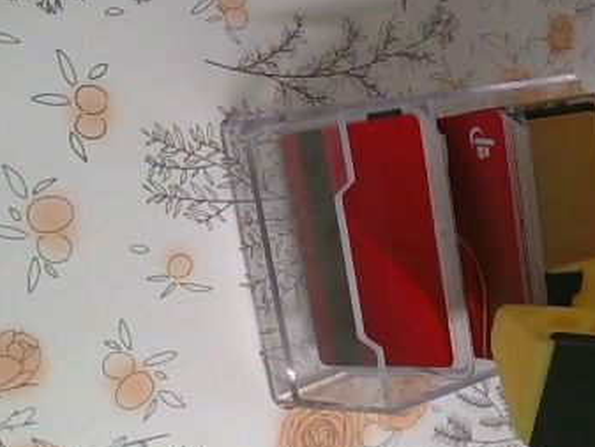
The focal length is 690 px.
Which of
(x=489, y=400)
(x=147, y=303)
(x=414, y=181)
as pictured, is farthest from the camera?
(x=489, y=400)

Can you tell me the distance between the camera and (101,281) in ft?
0.735

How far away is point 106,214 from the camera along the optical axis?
225mm

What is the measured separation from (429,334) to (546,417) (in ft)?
0.154

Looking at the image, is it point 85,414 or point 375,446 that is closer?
point 85,414

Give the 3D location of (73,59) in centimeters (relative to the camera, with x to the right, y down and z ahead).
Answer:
(-6.6, -4.9, 22.0)

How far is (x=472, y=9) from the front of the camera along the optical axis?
12.06 inches

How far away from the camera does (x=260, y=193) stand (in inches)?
9.93

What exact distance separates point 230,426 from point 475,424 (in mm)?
126

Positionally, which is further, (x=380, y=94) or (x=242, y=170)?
(x=380, y=94)

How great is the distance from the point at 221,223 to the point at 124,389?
0.063 m

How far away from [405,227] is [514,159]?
0.042 meters

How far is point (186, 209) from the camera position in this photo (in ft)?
0.781

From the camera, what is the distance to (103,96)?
0.736 feet

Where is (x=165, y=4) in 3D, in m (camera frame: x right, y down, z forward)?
(-0.042, -0.071, 0.234)

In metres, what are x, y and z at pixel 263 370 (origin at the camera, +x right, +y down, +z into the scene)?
(-0.012, 0.053, 0.253)

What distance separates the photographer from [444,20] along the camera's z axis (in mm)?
297

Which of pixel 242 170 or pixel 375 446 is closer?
pixel 242 170

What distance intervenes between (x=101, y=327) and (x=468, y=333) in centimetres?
11.5

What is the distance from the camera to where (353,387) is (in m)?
0.266

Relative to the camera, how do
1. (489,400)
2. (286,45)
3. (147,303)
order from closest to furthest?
(147,303), (286,45), (489,400)

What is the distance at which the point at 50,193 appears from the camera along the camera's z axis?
0.710 feet

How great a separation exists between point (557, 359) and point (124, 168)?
0.144 metres
